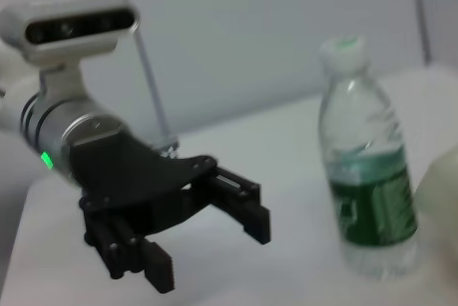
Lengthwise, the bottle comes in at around 17.7 cm.
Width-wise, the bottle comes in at 5.6 cm.
